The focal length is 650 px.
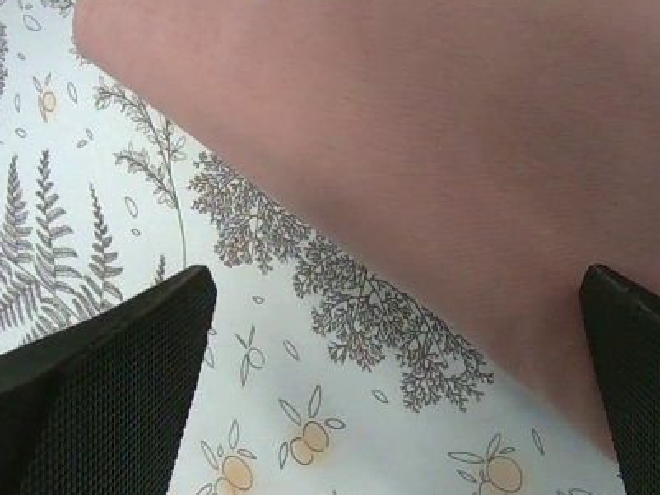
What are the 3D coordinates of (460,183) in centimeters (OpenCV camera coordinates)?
(3.2, -1.6, 15.7)

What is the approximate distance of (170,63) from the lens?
0.635 ft

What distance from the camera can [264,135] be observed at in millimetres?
180

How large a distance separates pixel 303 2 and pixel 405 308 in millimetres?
89

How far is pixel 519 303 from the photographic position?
0.502 feet

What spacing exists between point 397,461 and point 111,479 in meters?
0.107

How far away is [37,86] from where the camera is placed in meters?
0.260

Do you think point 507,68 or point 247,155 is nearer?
point 507,68

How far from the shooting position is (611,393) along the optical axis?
4.91 inches

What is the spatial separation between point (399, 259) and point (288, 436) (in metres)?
0.079

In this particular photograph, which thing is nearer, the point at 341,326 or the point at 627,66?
the point at 627,66

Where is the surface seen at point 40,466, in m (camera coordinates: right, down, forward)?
(-0.035, 0.027, 0.085)

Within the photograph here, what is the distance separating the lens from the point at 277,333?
0.211m

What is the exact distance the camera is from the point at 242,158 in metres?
0.188

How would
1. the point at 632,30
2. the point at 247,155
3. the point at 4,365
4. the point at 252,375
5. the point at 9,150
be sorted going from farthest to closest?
1. the point at 9,150
2. the point at 252,375
3. the point at 247,155
4. the point at 632,30
5. the point at 4,365

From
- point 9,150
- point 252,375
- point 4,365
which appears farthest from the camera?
point 9,150

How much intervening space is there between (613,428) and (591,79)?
2.99 inches

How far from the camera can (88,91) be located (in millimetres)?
245

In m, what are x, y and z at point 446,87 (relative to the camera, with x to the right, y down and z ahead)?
(0.029, -0.040, 0.156)

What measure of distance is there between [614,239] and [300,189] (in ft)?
0.271

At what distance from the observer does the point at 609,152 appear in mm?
140

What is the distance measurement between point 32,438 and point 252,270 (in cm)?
13.1

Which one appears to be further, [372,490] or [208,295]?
[372,490]
